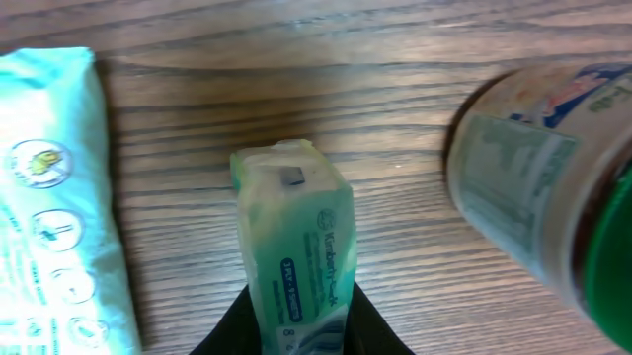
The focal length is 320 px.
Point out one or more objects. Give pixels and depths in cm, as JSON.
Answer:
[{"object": "teal packet", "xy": [49, 198], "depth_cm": 8.4}, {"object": "labelled container", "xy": [523, 187], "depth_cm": 8.1}, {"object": "small green pack", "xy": [294, 232], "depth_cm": 6.5}]

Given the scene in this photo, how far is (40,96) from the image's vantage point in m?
0.08

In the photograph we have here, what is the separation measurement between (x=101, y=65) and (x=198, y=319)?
0.10 m

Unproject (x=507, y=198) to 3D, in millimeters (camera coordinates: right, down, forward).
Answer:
(53, 6, 86)

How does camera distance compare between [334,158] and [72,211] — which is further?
[334,158]

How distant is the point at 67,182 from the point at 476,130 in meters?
0.12

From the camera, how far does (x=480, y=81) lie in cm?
11.5

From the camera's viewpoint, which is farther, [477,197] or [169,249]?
[169,249]

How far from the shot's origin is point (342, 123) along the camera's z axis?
114mm

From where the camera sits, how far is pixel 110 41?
0.321 feet

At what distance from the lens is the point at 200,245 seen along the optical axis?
12.3 cm

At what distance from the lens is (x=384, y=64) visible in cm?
11.0

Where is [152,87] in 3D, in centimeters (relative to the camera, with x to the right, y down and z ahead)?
(-5.2, -2.9, 10.3)

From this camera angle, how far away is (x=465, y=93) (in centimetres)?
11.6

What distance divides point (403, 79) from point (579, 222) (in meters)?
0.07

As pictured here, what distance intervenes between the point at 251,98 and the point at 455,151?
0.07m

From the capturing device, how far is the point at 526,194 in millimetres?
80

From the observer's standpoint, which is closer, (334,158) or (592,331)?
(334,158)
